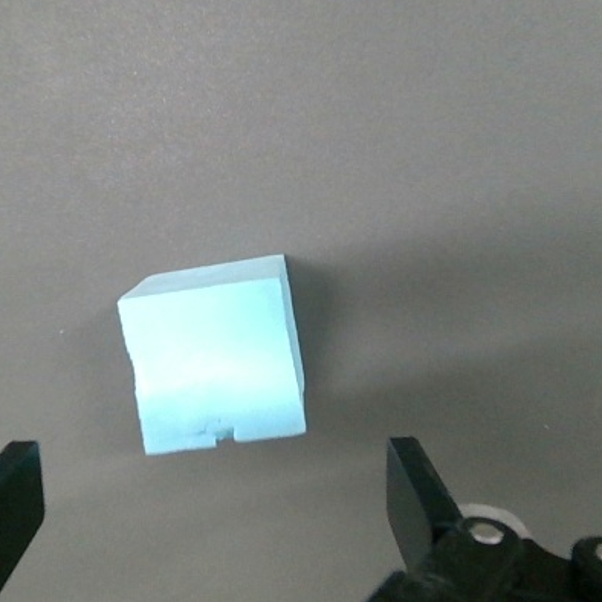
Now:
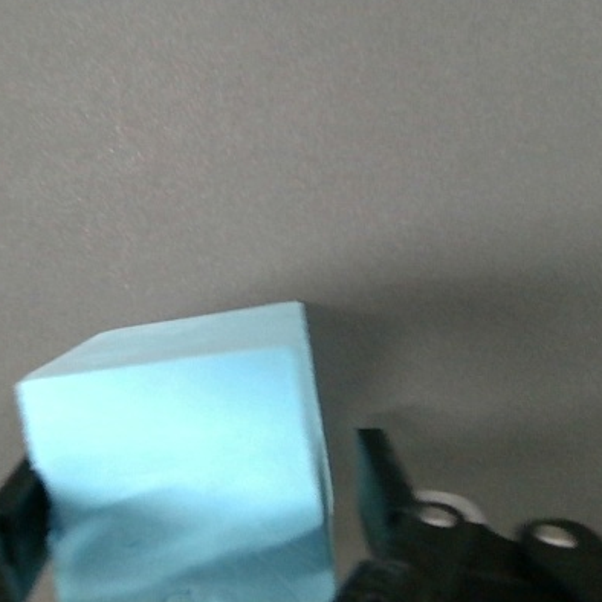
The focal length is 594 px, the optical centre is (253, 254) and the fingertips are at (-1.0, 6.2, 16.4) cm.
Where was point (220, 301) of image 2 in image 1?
[233, 253]
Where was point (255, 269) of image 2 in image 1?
[258, 232]
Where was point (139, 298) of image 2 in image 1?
[178, 250]
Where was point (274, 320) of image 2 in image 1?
[268, 265]
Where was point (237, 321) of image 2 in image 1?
[244, 266]
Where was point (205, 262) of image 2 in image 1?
[224, 226]
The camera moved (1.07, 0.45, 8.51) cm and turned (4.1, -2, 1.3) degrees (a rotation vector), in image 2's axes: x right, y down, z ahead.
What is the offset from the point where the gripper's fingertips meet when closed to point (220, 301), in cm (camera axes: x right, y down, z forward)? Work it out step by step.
Match in image 1: (233, 253)
Lens distortion: small
Corrected for the turn = (233, 253) rotated by (-4.1, 2, -1.3) degrees = (254, 296)
Parallax in x = 254 - 220 = 34 px
Pixels from centre = 254 - 253 = 1 px
Depth = (focal length * move right - pixels from centre * move ahead) / parallax = (594 * 1.07 - 1 * 8.51) / 34 = (635.58 - 8.51) / 34 = 627.07 / 34 = 18.4 cm
Right of the camera = (x - centre x) * depth / focal length = (220 - 253) * 18.4 / 594 = -1.0 cm
Down from the camera = (y - centre y) * depth / focal length = (301 - 254) * 18.4 / 594 = 1.5 cm
From the fingertips = (right, down, depth) - fingertips = (-1.0, 1.5, 18.4) - (-1.0, 6.2, 16.4) = (0.0, -4.7, 2.0) cm
Between the fingers? no
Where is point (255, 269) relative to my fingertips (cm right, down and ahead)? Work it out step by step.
Match in image 1: (258, 232)
Lens distortion: small
Corrected for the turn = (258, 232) rotated by (-4.1, 2, -1.3) degrees = (279, 274)
Parallax in x = 279 - 255 = 24 px
Pixels from centre = 279 - 253 = 26 px
Depth = (focal length * move right - pixels from centre * move ahead) / parallax = (594 * 1.07 - 26 * 8.51) / 24 = (635.58 - 221.26) / 24 = 414.32 / 24 = 17.3 cm
Right of the camera = (x - centre x) * depth / focal length = (255 - 253) * 17.3 / 594 = 0.1 cm
Down from the camera = (y - centre y) * depth / focal length = (269 - 254) * 17.3 / 594 = 0.4 cm
From the fingertips = (right, down, depth) - fingertips = (0.1, 0.4, 17.3) - (-1.0, 6.2, 16.4) = (1.1, -5.8, 0.9) cm
Between the fingers? no
